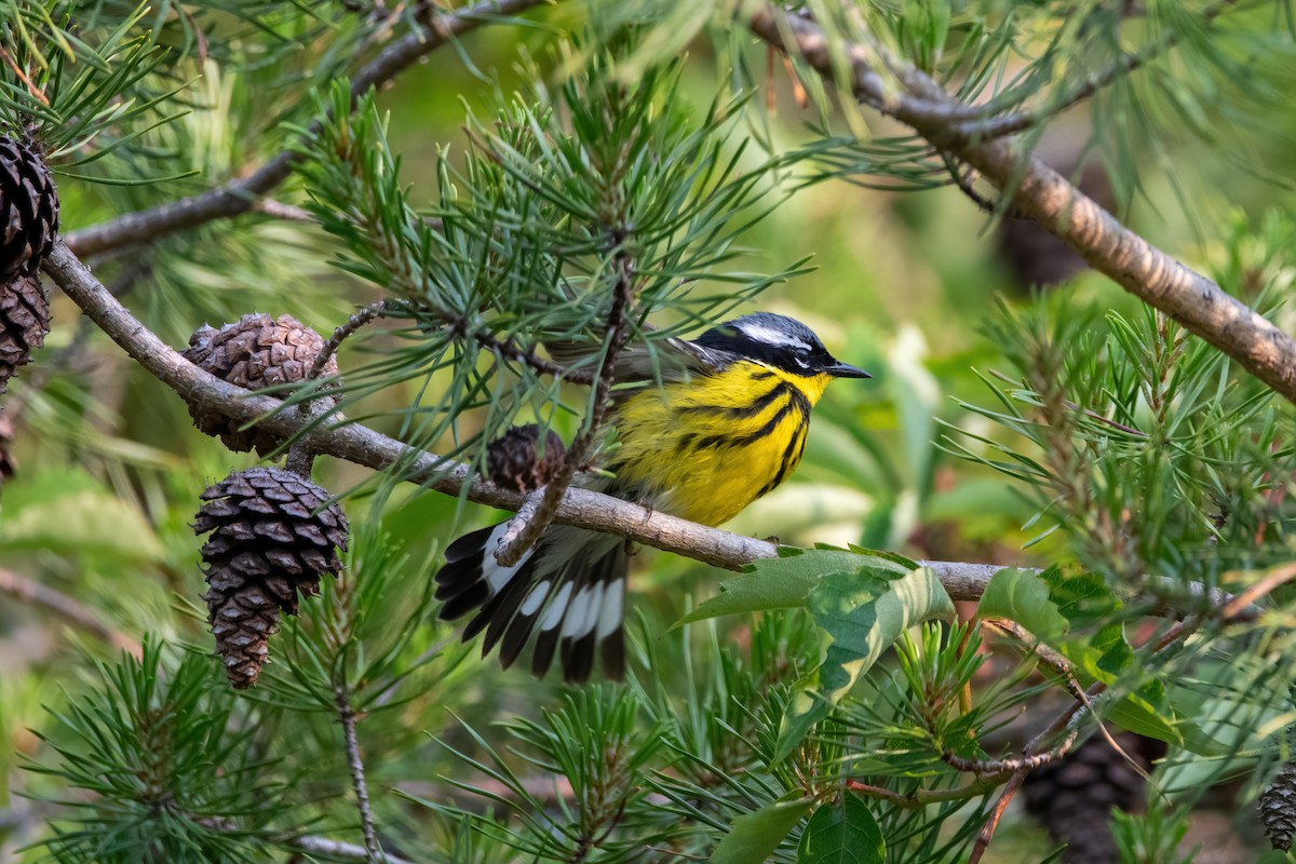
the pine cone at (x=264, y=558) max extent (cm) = 5.2
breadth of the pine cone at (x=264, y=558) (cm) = 3.6
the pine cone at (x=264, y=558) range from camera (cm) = 43.2
